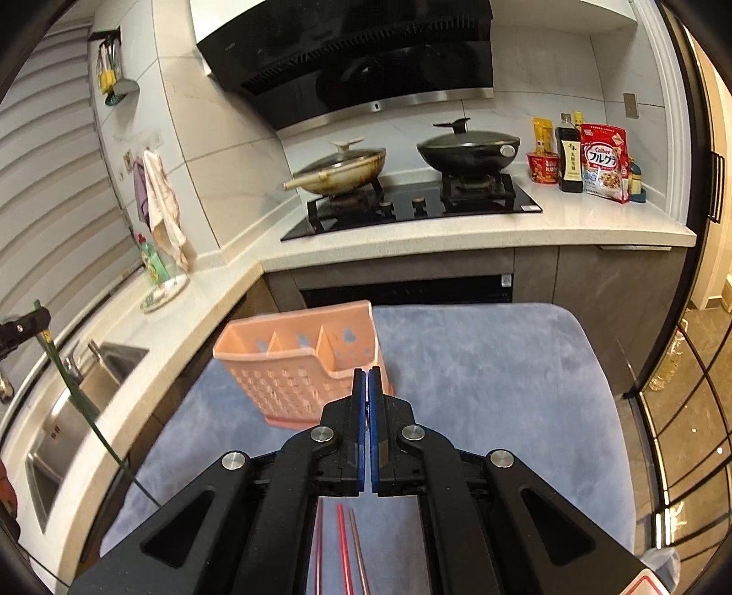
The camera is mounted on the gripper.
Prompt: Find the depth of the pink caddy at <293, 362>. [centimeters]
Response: 27.5 centimeters.

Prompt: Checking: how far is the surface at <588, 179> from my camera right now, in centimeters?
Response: 64.4 centimeters.

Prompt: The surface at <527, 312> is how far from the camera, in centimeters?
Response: 43.4 centimeters.

